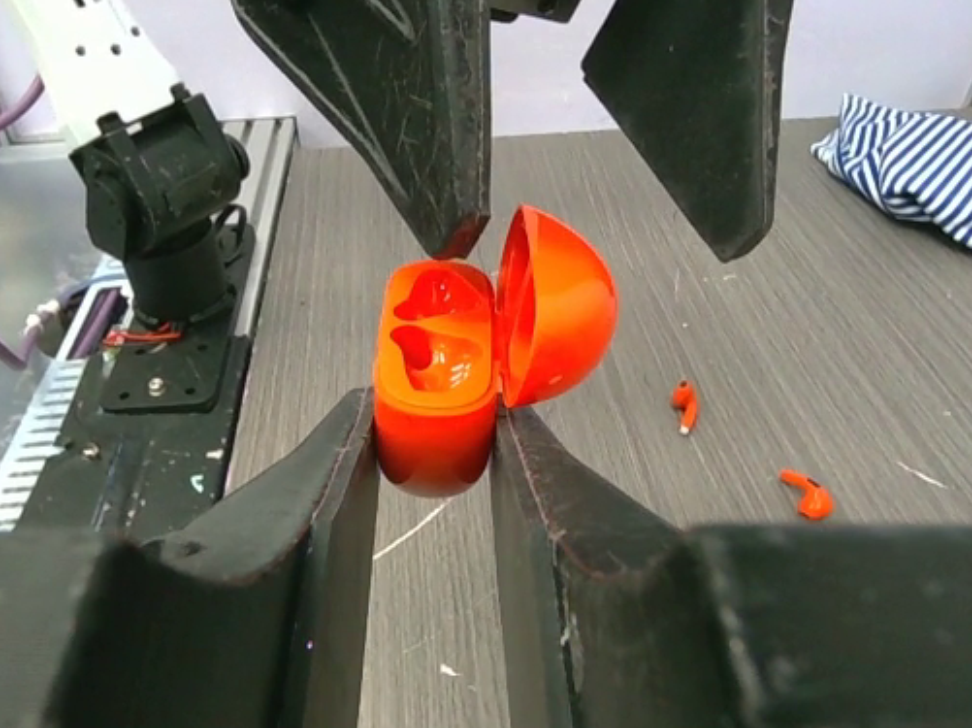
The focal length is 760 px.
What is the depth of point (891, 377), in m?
0.458
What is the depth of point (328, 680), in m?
0.086
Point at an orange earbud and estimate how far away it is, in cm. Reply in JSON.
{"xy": [815, 505], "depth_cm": 37.7}
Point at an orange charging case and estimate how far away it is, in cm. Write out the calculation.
Location: (466, 340)
Opposite edges: (377, 432), (581, 238)
Apparent size = √((581 − 377)² + (432 − 238)²) = 282 px
Actual size ≈ 4.6 cm
Depth = focal length × actual size ÷ apparent size = 760 × 4.6 ÷ 282 = 12.4 cm
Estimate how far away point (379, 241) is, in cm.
59.7
